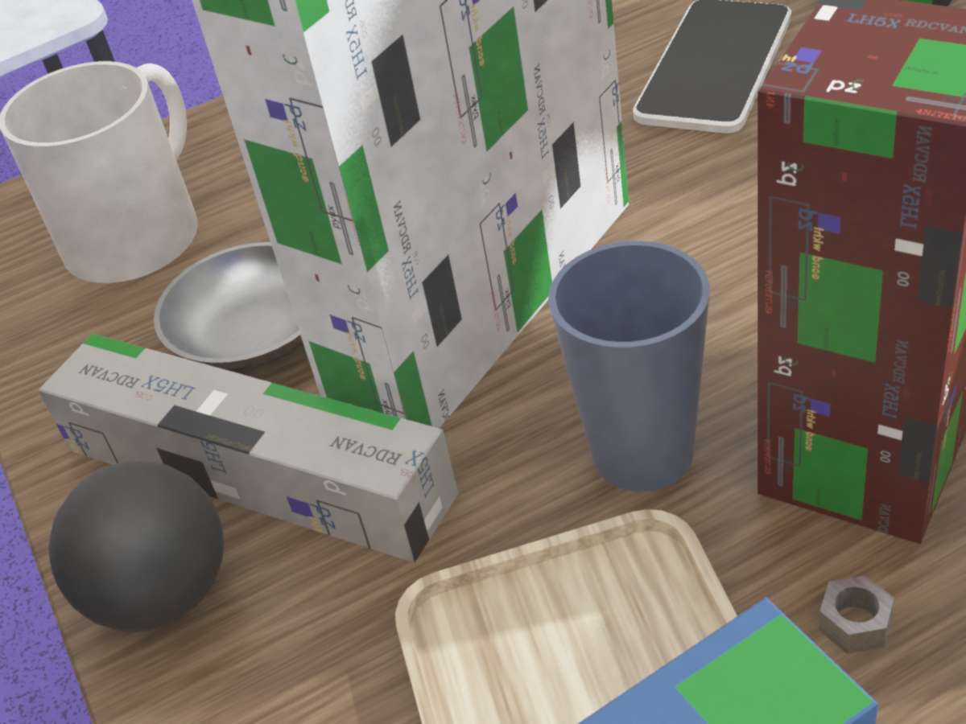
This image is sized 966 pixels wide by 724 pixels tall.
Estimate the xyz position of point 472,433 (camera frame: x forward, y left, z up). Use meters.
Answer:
(0.635, 0.005, -0.035)

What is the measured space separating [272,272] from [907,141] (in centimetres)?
40.0

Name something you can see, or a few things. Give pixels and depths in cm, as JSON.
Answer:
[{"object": "bowl", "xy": [229, 310], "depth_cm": 72.4}, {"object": "cup", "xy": [640, 377], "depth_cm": 53.3}]

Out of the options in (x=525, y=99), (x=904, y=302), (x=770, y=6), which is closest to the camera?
(x=904, y=302)

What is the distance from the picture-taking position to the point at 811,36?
459mm

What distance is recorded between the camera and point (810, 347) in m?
0.508

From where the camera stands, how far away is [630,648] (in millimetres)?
533

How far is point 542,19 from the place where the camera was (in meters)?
0.608

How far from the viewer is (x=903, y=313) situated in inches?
18.63

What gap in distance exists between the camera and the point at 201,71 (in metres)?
2.591

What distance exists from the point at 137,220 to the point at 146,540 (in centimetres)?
26.4

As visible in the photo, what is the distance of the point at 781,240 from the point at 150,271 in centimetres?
41.5

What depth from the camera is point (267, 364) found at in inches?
27.27

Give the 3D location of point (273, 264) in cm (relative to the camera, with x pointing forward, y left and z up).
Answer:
(73.3, 11.7, 5.4)

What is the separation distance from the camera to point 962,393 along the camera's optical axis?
1.788 feet

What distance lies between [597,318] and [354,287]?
0.108 metres

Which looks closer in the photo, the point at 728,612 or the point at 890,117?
the point at 890,117

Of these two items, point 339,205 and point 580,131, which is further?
point 580,131
